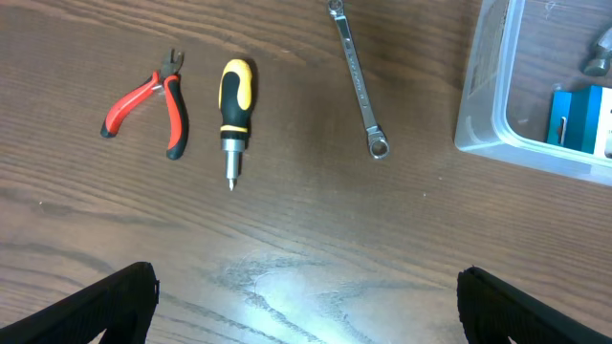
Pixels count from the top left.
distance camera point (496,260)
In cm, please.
28.1 cm
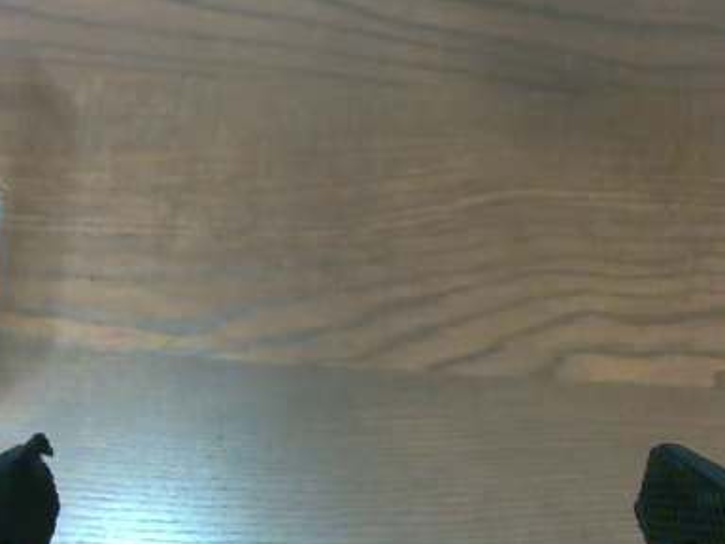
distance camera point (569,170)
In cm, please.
41.4 cm
